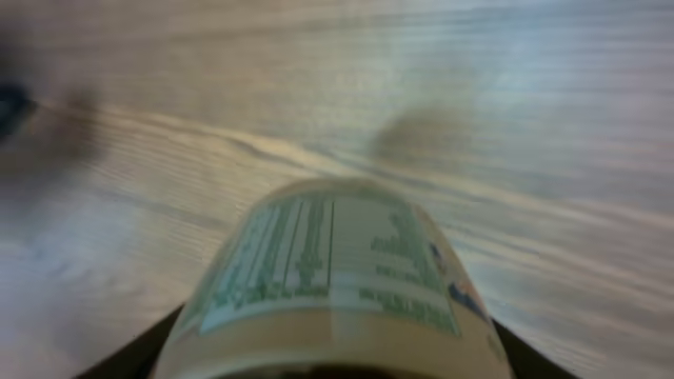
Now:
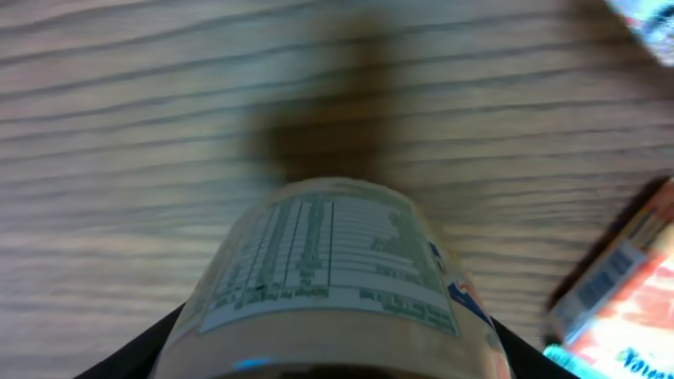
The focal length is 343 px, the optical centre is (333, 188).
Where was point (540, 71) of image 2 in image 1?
out of view
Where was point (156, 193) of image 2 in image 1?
[565, 168]
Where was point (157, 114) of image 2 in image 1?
[601, 116]
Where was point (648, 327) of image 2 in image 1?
out of view
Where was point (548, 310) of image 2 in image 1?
out of view
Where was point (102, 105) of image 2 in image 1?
[564, 104]
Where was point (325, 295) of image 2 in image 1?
on the gripper
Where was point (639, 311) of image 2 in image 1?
out of view
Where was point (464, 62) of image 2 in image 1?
out of view
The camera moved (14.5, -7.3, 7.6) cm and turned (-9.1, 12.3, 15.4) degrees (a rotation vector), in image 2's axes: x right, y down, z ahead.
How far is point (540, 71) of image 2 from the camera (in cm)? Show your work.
In image 1: out of view, so can't triangulate
Depth by eye ≈ 11.0 cm
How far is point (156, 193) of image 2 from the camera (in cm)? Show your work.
In image 1: (565, 168)
Lens distortion: small
With the camera's turn undone = (565, 168) rotated by (9.1, -12.3, -15.4) degrees = (457, 70)
Disparity in x = 457 − 156 = 301 px
Pixels from centre = 457 − 333 = 124 px
Depth = (focal length × move right − pixels from centre × move ahead) / disparity = (343 × 14.5 − 124 × 7.6) / 301 = (4973.5 − 942.4) / 301 = 4031.1 / 301 = 13.4 cm
